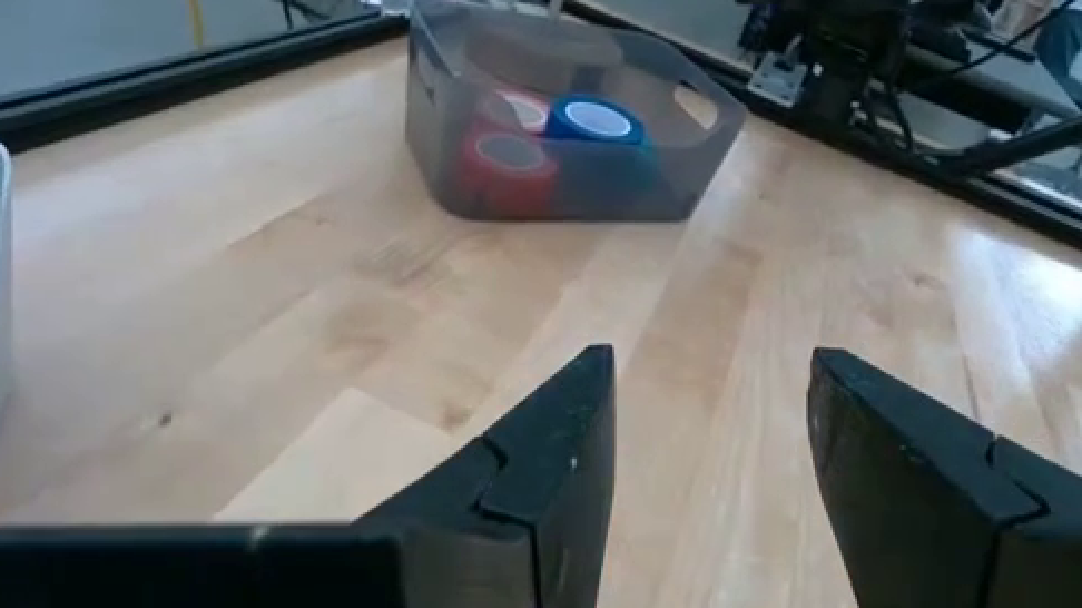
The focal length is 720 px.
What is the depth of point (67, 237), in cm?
30.2
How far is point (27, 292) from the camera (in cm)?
27.2
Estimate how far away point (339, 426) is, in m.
0.268
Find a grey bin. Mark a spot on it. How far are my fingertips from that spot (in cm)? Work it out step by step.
Where the fingertips would meet: at (707, 370), depth ≈ 11.0 cm
Grey bin: at (669, 170), depth ≈ 45.6 cm
Ahead = object depth - fingertip depth = 45.6 - 11.0 = 34.6 cm
Right of the fingertips ≈ 0.8 cm
Down from the fingertips ≈ -6.5 cm
Straight-line distance = √(ahead² + right² + down²) = √(34.6² + 0.8² + (-6.5)²) = 35.2 cm
